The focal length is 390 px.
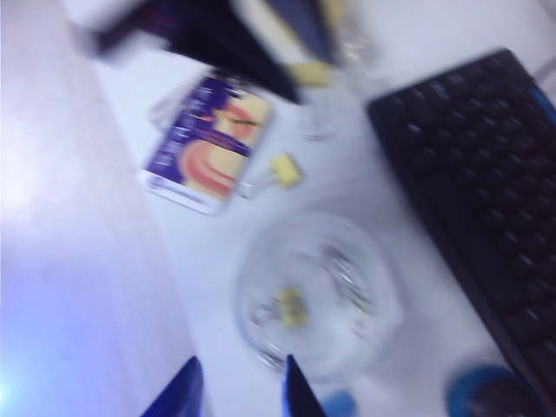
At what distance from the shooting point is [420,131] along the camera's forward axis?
0.322 meters

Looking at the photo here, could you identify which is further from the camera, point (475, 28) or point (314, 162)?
point (475, 28)

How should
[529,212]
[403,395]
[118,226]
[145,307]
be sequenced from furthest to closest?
[118,226] → [145,307] → [529,212] → [403,395]

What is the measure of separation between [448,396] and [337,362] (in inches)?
2.95

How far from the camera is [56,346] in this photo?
0.313 m

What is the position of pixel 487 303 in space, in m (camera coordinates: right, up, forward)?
(0.144, -0.068, 0.280)

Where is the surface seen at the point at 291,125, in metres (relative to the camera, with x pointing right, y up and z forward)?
(0.007, 0.070, 0.340)

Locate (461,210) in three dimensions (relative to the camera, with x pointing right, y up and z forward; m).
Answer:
(0.135, -0.003, 0.300)

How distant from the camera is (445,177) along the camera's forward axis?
1.014 feet

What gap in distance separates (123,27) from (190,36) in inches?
1.54

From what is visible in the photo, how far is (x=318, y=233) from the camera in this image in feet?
1.005

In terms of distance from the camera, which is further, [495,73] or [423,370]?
[495,73]

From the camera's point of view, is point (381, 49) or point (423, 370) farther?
point (381, 49)

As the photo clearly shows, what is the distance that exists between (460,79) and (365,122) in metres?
0.087

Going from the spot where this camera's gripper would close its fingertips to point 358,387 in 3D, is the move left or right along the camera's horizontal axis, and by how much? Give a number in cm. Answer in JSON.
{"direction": "right", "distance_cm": 6.0}

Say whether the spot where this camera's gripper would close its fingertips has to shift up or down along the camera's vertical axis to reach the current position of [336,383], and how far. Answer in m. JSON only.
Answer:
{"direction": "down", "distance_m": 0.082}

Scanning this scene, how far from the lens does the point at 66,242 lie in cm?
34.3

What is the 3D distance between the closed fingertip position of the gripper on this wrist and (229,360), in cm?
18.6

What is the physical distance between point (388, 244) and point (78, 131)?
12.00 inches

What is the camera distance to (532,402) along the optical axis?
243mm

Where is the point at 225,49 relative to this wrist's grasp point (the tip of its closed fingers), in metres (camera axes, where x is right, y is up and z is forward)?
(-0.022, 0.123, 0.119)

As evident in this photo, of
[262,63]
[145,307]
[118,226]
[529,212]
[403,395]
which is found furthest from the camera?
[118,226]

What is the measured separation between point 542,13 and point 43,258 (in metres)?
0.551

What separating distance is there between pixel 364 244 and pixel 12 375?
11.39 inches

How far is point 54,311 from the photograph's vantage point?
1.057 ft

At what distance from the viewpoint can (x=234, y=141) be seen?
320 mm

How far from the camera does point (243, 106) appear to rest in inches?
13.02
